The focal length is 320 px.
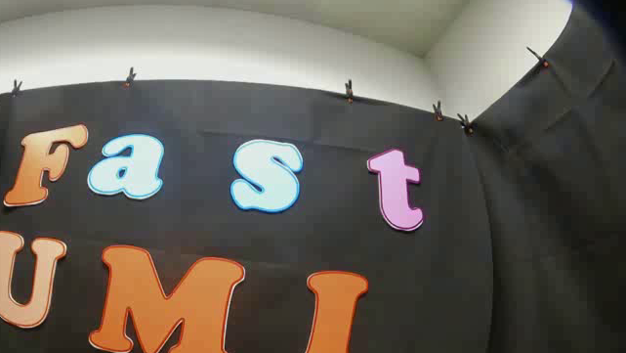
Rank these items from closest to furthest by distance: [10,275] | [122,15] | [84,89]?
[10,275] → [84,89] → [122,15]

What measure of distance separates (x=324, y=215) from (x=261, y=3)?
7.186 feet

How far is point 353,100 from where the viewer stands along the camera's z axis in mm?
1217

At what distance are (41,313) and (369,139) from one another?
120.4cm

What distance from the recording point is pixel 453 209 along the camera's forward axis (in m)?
1.004

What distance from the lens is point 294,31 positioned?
221.5 centimetres

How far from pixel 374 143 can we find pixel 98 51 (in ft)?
5.925

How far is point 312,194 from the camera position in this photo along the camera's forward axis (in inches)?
36.03

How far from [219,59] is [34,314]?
1820 millimetres

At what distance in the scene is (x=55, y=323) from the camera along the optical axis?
1.813 ft

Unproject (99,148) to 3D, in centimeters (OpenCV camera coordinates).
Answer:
(-68.1, -13.8, 88.3)

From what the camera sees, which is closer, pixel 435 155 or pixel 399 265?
pixel 399 265

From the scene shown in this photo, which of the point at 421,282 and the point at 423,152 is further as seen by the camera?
the point at 423,152

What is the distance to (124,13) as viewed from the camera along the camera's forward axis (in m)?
1.876

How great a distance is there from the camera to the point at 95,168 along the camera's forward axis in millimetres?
828

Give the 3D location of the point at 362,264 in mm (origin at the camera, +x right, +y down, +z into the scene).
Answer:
(144, 259, 831)

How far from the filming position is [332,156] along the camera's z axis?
1011 mm

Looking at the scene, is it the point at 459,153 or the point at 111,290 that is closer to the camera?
the point at 111,290

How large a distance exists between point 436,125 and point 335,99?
0.422m

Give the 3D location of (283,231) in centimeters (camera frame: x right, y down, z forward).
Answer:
(-7.5, 16.4, 83.1)

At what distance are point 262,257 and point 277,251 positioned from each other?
44 mm

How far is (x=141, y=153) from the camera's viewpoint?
2.921 ft

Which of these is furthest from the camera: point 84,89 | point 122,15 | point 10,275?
point 122,15
